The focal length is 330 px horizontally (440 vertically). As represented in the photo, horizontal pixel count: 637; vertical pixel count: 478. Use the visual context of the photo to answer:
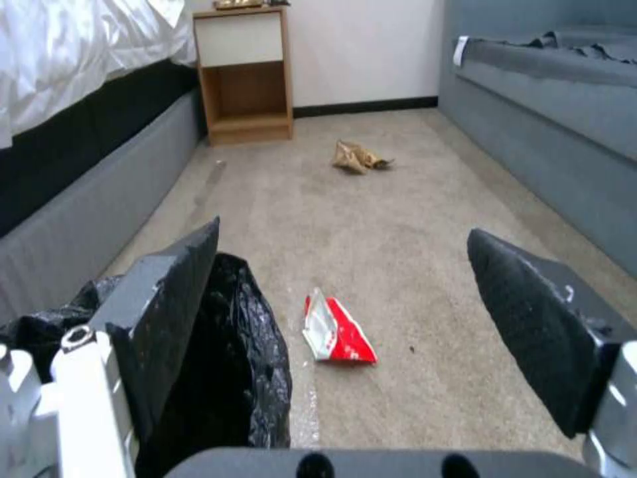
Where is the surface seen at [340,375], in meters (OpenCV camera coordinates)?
(0.040, 0.184, 0.576)

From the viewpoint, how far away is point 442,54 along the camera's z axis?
174.4cm

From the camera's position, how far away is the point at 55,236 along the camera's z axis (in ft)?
2.23

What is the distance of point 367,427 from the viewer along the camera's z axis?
19.74 inches

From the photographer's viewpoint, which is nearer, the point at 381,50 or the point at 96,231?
the point at 96,231

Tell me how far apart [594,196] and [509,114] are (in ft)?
1.38

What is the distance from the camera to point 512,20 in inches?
61.07

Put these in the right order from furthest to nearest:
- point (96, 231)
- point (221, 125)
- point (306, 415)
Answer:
point (221, 125) → point (96, 231) → point (306, 415)

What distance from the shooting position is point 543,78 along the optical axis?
3.042ft

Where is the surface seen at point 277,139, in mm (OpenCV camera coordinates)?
(-200, -364, 1602)

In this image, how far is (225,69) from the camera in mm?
1733

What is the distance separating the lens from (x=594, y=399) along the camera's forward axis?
82 millimetres

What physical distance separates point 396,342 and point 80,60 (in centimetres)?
82.0

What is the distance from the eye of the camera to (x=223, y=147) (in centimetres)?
156.8

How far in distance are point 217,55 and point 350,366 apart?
1.27m

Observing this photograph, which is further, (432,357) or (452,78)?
(452,78)

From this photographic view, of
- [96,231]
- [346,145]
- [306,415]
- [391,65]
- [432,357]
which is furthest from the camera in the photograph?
[391,65]

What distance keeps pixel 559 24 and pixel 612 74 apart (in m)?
1.05

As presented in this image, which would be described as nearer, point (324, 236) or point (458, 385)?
point (458, 385)

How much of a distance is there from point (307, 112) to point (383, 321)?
4.582ft

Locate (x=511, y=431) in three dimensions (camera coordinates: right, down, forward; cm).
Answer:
(29.3, 21.9, 48.4)

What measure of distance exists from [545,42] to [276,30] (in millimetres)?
1013

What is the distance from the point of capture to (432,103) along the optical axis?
187.9 centimetres
